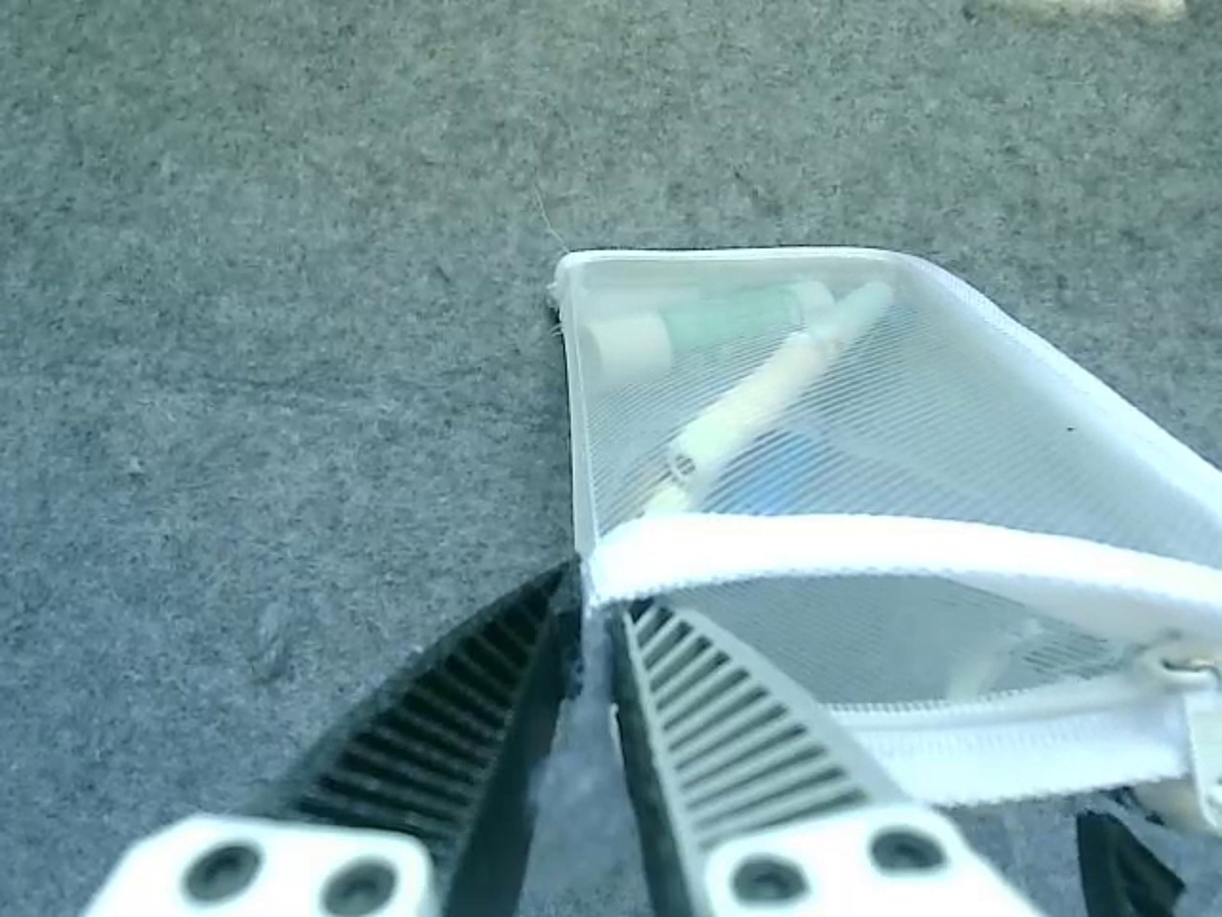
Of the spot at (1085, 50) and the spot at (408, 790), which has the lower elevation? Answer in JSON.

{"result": "spot at (1085, 50)"}

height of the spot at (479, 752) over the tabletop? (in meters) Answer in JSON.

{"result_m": 0.197}

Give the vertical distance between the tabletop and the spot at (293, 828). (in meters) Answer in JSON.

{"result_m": 0.213}

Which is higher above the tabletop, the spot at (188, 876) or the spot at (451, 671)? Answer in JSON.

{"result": "spot at (188, 876)"}

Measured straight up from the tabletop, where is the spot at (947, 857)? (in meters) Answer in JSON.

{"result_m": 0.218}

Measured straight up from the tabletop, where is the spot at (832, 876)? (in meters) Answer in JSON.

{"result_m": 0.219}

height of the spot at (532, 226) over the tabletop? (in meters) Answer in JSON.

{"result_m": 0.000}

